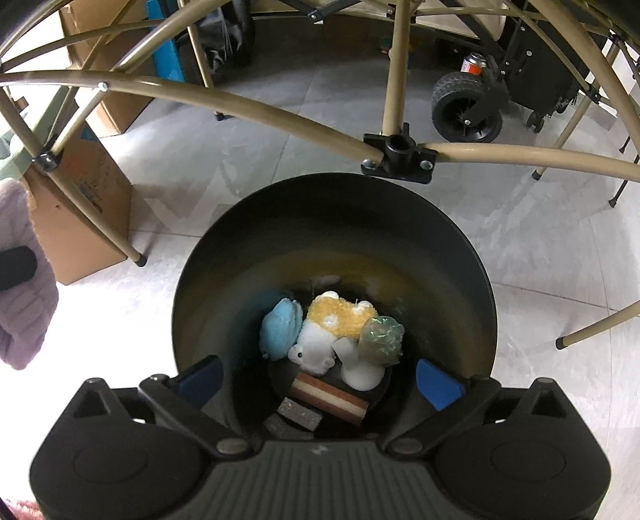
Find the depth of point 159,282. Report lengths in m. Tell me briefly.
0.489 metres or so.
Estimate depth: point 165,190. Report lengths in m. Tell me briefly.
The depth is 0.567 metres.
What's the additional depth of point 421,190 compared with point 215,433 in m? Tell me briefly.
It's 0.489 metres deeper.
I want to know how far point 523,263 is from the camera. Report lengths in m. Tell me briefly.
It's roughly 0.489 metres from the lens.
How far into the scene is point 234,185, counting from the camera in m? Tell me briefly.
I'd say 0.561 metres.
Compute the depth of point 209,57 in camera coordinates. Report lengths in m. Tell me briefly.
Its depth is about 0.502 metres.
